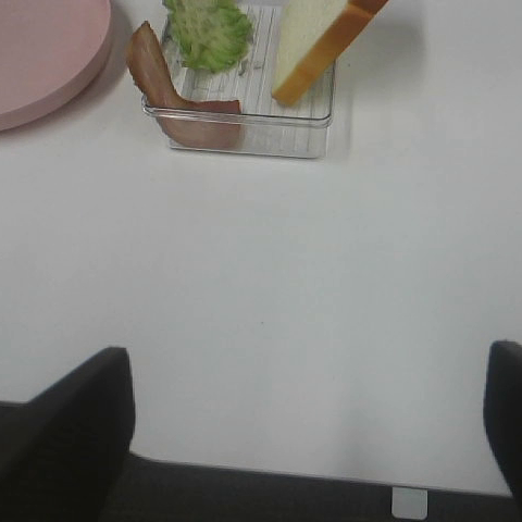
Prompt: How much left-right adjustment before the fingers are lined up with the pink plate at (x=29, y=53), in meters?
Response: Just about 0.220 meters to the left.

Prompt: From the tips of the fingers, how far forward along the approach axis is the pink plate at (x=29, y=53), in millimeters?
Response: 380 millimeters forward.

